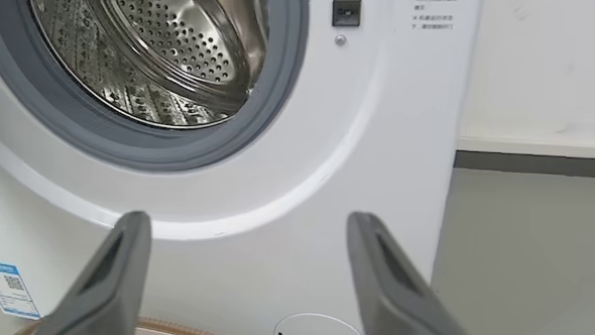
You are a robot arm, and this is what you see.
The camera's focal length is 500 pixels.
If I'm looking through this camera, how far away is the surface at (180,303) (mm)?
619 millimetres, roughly.

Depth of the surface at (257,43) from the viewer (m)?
Roughly 0.832 metres.

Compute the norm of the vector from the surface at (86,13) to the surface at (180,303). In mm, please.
Around 501 millimetres.

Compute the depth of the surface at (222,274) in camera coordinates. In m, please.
The depth is 0.576 metres.

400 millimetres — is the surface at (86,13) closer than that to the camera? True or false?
false

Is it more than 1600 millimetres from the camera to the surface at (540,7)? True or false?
false

